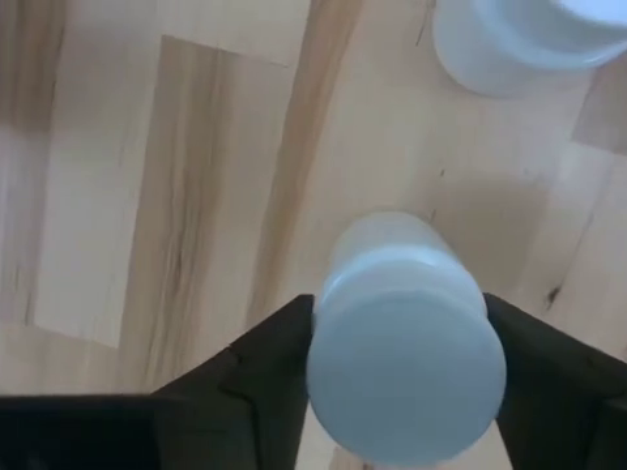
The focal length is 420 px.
If I'm looking through this camera, how far away is pixel (135, 259)?
=> ~15.4 cm
what depth is pixel (320, 278) at
=> ~14.5 cm
how far away is pixel (476, 107) from the camera in this shot
=> ~12.6 cm
Range to pixel (265, 39)?
=> ~13.2 cm
What's the as-the-crow-flies distance from pixel (476, 107) to pixel (135, 259)?
=> ~12.5 cm
